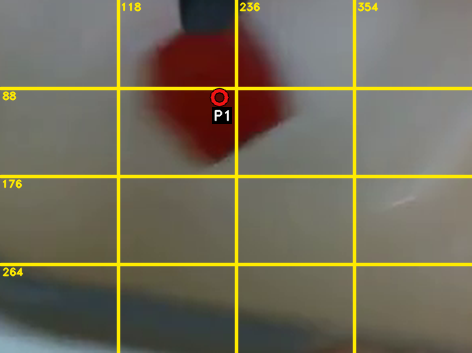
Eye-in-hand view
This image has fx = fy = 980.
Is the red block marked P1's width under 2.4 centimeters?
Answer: No
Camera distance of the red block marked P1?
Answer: About 48.1 centimeters
